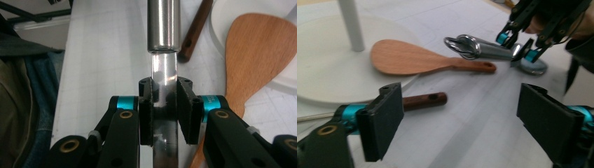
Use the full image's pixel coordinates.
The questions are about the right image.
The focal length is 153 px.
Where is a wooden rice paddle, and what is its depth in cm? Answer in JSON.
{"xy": [409, 57], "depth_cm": 24.0}
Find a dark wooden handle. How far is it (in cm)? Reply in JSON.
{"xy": [424, 100], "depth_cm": 20.1}
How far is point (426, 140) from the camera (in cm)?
18.4
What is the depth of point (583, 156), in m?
0.062
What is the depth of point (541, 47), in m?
0.196
